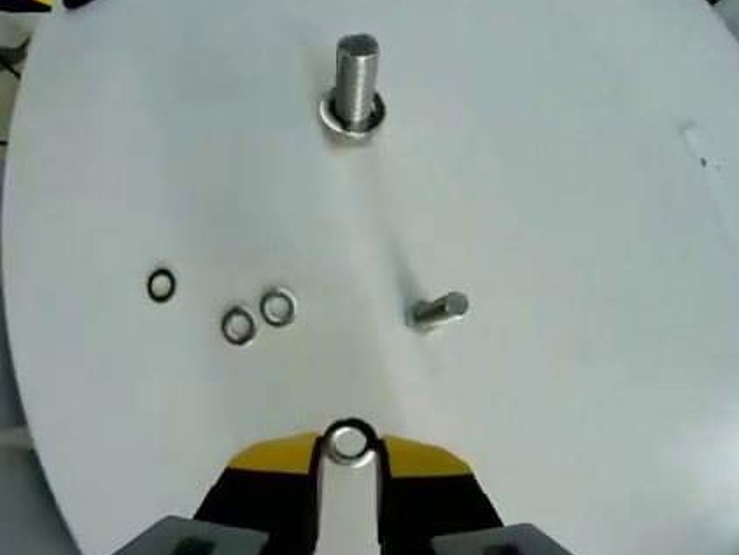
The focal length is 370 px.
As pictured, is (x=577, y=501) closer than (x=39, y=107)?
Yes

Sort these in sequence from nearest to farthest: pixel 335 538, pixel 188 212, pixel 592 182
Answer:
pixel 335 538 < pixel 188 212 < pixel 592 182

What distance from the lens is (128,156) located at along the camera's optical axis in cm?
18.9

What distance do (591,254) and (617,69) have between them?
0.196m

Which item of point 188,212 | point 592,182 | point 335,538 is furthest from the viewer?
point 592,182

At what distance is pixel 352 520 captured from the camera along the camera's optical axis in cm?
16.2

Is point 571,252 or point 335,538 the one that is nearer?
point 335,538

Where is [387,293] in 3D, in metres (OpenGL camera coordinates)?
(0.009, -0.008, -0.185)

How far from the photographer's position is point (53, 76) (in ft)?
0.650

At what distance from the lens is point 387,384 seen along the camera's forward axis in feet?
0.581

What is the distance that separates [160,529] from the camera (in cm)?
5.0

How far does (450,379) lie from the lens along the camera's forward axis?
0.590 ft

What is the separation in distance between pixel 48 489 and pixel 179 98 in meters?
0.276

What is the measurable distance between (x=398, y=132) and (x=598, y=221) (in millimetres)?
138

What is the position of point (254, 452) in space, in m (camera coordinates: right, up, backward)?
(-0.029, -0.046, -0.087)

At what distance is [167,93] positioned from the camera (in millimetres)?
199

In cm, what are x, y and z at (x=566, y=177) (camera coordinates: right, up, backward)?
(12.6, 6.3, -20.8)

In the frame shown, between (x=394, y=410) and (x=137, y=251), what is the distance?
0.163m

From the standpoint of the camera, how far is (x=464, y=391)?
0.179 m

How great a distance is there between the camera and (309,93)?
8.04 inches

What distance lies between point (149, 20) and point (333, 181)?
22.7 centimetres

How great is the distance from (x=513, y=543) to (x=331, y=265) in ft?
0.496

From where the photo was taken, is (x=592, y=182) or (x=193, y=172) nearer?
(x=193, y=172)
